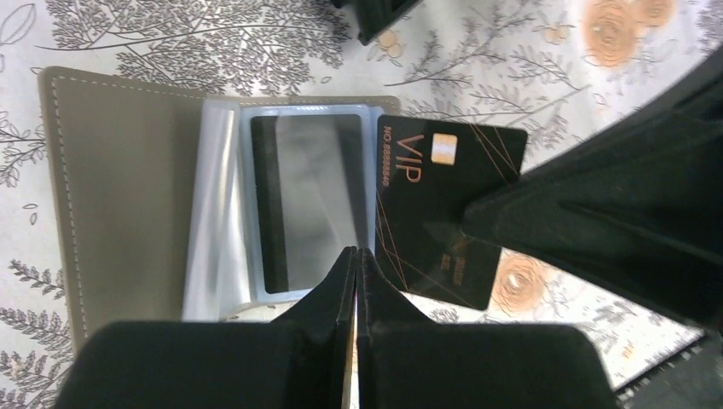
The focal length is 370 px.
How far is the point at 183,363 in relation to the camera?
0.031m

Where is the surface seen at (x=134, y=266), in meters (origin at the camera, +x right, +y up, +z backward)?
(-0.100, -0.025, -0.159)

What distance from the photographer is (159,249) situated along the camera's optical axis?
160 mm

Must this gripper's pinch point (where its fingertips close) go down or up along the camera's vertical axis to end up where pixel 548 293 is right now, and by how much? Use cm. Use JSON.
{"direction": "down", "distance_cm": 3.6}

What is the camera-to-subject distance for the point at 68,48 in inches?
6.22

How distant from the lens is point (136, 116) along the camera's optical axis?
0.157 m

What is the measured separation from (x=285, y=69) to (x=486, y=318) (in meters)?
0.183

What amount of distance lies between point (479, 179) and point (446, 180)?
0.012 m

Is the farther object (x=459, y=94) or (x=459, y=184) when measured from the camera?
(x=459, y=94)

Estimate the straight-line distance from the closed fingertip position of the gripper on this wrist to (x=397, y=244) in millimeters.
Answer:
19

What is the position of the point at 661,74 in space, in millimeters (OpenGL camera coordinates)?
(203, 91, -247)

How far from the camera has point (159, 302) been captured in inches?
6.39

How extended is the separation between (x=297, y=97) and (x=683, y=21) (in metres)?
0.270

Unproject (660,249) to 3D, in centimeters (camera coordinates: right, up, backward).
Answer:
(9.5, -1.3, -11.5)

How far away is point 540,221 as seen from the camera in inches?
5.02

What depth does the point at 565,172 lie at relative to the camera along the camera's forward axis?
118mm

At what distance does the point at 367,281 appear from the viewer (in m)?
0.104

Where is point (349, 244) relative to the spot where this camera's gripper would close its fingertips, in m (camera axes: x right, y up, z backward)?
(-0.005, 0.001, -0.037)

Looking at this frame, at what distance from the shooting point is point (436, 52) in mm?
203

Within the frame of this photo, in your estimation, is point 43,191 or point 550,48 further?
point 550,48

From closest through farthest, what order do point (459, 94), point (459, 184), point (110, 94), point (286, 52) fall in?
point (459, 184)
point (110, 94)
point (286, 52)
point (459, 94)

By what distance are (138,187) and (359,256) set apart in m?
0.102

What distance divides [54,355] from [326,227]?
0.136 meters

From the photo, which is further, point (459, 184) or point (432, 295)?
point (432, 295)

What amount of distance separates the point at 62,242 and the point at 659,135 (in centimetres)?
22.4

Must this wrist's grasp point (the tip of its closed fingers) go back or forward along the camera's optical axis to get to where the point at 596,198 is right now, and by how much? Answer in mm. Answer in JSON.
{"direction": "back", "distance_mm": 33}

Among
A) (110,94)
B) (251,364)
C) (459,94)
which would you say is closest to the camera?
(251,364)
